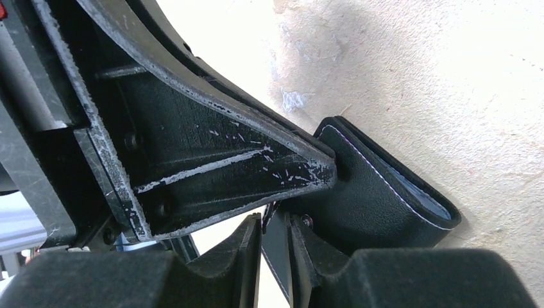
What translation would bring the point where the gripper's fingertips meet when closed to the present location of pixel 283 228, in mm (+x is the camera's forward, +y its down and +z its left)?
(21, 7, -6)

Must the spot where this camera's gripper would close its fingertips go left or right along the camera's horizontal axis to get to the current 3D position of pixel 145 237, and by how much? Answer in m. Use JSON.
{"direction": "left", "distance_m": 0.047}

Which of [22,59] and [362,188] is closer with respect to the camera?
[22,59]

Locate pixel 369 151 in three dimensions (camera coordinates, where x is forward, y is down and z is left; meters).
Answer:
(0.120, -0.002, -0.040)

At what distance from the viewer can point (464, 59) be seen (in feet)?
0.340

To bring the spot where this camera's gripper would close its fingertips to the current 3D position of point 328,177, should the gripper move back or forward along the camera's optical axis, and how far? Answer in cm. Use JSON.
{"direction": "back", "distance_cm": 2.8}

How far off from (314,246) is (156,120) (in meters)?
0.071

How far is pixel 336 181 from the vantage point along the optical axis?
4.76 inches

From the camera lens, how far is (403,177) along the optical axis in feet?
0.381

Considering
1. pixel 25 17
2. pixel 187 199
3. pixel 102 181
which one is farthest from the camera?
pixel 187 199

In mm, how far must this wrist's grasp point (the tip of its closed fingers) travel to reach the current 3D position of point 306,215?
19

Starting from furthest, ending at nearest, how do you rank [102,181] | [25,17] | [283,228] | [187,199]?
1. [283,228]
2. [187,199]
3. [102,181]
4. [25,17]

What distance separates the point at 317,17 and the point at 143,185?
127 mm

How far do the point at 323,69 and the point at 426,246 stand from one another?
0.103 m

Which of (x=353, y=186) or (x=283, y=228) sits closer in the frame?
(x=353, y=186)

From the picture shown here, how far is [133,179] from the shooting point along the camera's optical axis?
9.7 centimetres

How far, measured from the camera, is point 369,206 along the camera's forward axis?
0.120 meters

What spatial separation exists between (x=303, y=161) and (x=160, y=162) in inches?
2.21

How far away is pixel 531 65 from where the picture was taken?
0.295 ft

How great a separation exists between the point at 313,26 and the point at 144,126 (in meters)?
0.110

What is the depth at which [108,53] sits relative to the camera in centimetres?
8.8

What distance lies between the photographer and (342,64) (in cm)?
14.7

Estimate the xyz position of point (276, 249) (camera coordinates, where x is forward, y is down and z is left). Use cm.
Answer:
(17.7, 5.9, 0.0)

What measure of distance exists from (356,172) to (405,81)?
0.045 metres

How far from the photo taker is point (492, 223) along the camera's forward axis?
103 millimetres

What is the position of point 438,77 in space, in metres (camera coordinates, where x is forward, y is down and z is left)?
(0.112, -0.032, -0.065)

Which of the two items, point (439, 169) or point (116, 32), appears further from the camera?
point (439, 169)
